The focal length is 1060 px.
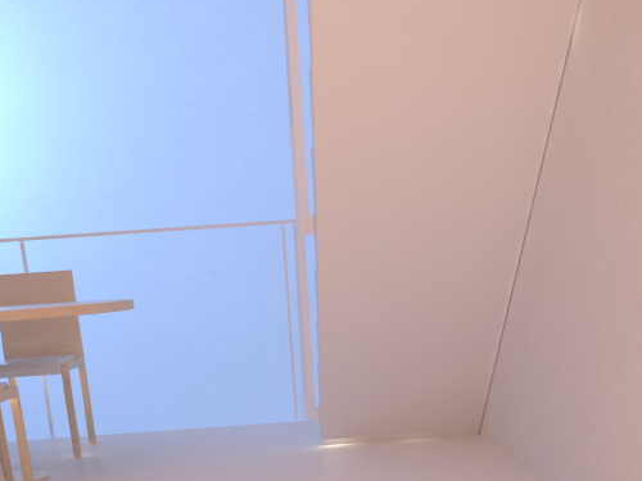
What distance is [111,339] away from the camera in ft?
29.4

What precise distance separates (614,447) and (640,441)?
11cm

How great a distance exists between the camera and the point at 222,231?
900cm

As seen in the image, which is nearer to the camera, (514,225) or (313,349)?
(514,225)

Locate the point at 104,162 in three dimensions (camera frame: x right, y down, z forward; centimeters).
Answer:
(-163, -52, 898)

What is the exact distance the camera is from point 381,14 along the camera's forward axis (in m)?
1.69

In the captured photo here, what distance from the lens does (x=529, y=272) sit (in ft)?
6.53

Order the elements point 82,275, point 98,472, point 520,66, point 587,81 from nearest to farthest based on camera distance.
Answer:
1. point 587,81
2. point 520,66
3. point 98,472
4. point 82,275

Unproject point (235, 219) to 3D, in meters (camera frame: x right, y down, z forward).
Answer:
(-0.66, -0.13, 9.01)

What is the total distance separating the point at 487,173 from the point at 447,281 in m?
0.25

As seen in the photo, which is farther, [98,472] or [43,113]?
[43,113]

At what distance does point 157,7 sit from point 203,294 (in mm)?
1936

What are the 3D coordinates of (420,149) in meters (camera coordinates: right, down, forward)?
(0.16, -0.13, 1.87)

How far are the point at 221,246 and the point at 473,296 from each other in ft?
22.8

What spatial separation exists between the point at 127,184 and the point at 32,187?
718 millimetres

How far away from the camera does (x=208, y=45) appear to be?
29.6ft

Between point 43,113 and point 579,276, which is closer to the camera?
point 579,276

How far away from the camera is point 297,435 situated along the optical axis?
2654 mm

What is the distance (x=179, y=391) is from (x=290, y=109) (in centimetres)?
671

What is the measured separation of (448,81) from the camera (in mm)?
1776

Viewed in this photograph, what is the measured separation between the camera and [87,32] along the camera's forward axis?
29.5 feet

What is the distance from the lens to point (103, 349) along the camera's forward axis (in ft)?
29.3

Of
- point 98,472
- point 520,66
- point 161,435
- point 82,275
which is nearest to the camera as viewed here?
point 520,66
